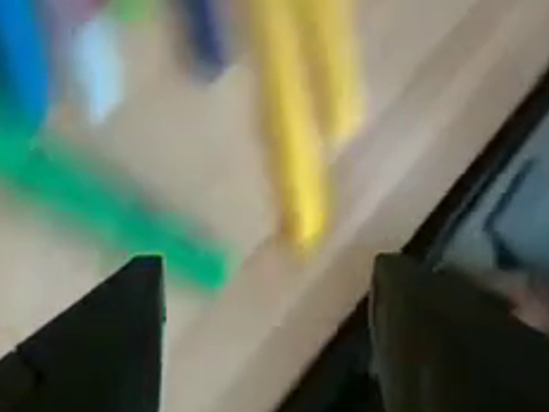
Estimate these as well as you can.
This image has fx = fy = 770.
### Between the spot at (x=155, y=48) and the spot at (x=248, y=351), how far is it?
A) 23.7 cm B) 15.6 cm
B

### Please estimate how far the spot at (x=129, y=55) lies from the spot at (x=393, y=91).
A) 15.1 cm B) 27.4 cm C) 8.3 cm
A

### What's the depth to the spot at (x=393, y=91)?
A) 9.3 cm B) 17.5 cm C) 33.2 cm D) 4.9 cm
C

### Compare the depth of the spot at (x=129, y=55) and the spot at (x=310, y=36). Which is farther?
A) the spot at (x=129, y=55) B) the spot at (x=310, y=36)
B

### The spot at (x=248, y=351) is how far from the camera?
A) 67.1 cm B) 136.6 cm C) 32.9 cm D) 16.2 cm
C

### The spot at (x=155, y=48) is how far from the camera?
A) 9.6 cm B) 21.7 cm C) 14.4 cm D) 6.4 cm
B

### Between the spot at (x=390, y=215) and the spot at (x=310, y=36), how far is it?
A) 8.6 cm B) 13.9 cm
B

